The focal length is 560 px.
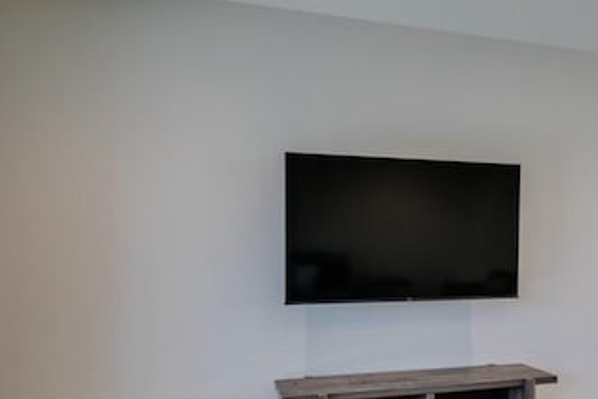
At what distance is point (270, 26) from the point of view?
11.0 feet

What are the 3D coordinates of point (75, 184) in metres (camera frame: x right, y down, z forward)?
(-1.14, -0.06, 3.11)

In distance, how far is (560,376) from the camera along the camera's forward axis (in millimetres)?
3483

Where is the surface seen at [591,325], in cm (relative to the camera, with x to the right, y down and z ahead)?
(203, 87, 355)

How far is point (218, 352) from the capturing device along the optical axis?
3132 mm

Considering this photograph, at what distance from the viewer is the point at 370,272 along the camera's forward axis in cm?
308

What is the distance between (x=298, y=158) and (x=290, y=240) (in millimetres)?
439

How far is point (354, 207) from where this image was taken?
3080 mm

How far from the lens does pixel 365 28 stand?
3.45 meters

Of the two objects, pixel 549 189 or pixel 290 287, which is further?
pixel 549 189

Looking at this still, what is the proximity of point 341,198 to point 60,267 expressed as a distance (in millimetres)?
1498

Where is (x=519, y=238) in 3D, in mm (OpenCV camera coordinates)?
(1426, 250, 3425)

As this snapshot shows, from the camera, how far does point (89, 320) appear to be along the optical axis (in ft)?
9.98

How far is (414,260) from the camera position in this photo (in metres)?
3.12

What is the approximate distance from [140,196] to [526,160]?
2403mm

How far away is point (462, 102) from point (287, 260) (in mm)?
1546

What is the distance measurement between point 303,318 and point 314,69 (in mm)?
1455

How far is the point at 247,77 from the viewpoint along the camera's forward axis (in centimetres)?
331

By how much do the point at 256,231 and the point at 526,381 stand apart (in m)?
1.78
